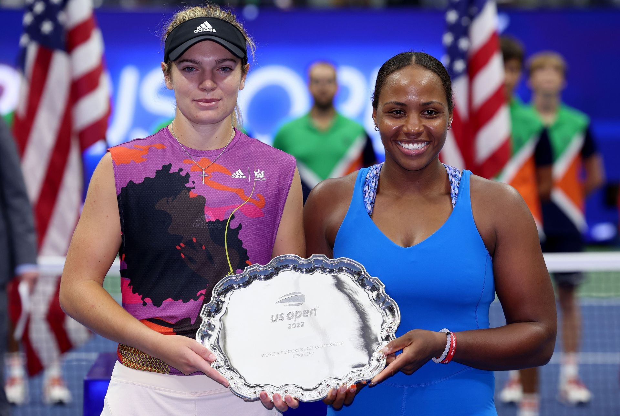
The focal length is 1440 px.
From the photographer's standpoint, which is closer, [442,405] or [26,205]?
[442,405]

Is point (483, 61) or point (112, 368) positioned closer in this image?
point (112, 368)

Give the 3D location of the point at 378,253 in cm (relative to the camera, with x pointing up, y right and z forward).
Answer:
(-14, 21, 434)

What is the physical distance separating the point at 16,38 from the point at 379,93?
17532 millimetres

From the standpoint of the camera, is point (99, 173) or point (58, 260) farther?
point (58, 260)

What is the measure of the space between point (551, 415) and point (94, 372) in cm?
544

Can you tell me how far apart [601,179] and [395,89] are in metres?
8.73

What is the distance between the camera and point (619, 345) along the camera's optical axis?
46.2ft

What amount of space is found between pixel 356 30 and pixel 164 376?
17.9 meters

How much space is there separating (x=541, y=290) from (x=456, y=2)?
282 inches

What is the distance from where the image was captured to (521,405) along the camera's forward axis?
9805 millimetres

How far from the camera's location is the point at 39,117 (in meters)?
11.0

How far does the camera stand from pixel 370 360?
4.05 metres

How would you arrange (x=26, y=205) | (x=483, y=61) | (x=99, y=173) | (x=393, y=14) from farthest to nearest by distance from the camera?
(x=393, y=14), (x=483, y=61), (x=26, y=205), (x=99, y=173)

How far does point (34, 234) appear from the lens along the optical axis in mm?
8008

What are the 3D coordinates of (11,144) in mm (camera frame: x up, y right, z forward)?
(349, -1655, 8008)

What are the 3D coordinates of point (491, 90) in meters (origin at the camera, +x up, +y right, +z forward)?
(0.90, 1.39, 11.05)

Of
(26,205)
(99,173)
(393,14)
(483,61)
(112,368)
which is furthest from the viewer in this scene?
(393,14)

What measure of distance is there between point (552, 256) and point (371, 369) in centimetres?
528

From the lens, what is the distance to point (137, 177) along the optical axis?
13.3 ft

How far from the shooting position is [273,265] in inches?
162

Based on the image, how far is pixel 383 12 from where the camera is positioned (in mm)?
21797

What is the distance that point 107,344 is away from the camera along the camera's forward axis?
13883mm
